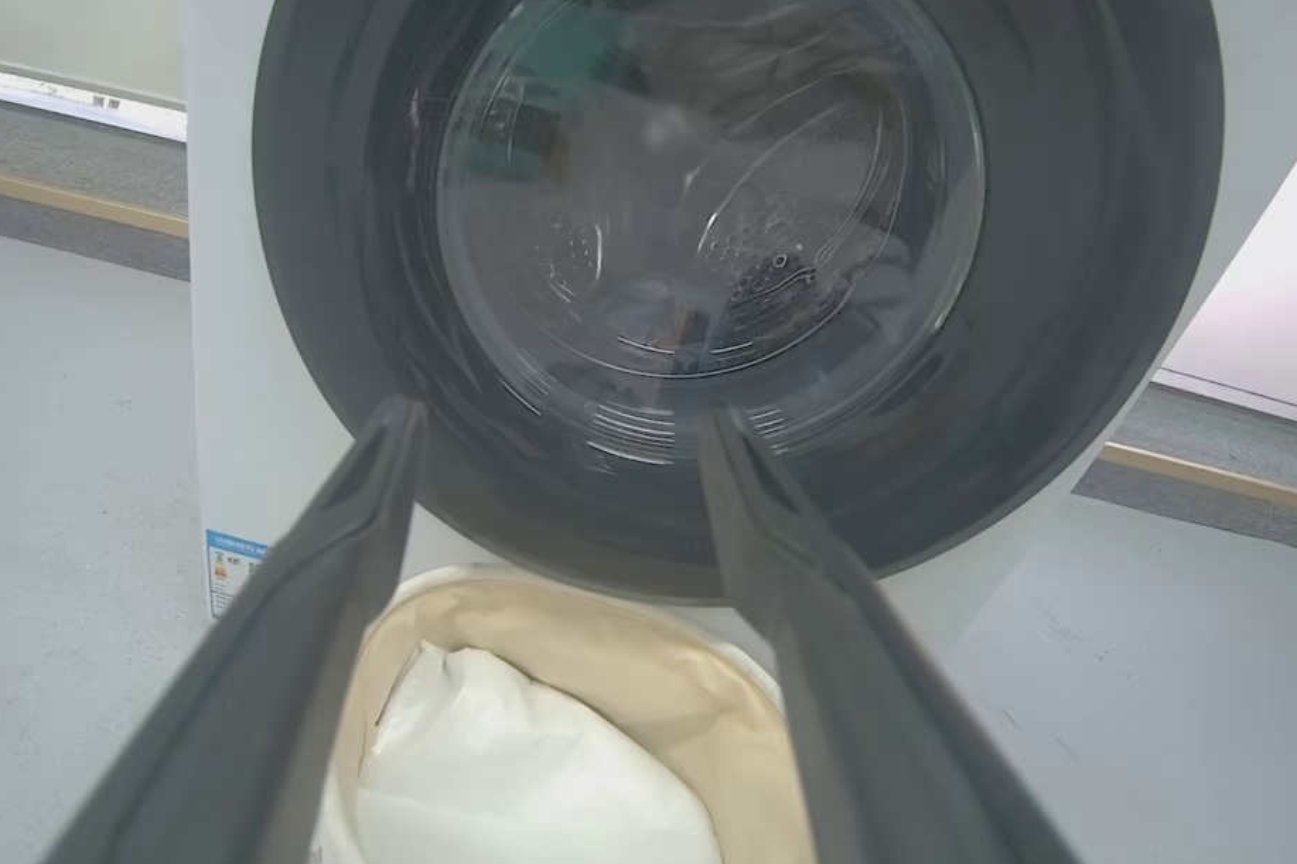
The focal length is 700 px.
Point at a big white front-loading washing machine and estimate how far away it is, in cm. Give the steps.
Position in the image: (788, 135)
Edges: (193, 252), (1234, 252)
Size in pixels = 1234 − 193 = 1041 px
Real size ≈ 59.4 cm
Depth = focal length × real size / size in pixels = 700 × 59.4 / 1041 = 39.9 cm
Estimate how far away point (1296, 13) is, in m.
0.309
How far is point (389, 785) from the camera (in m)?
0.473
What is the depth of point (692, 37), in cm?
36.2
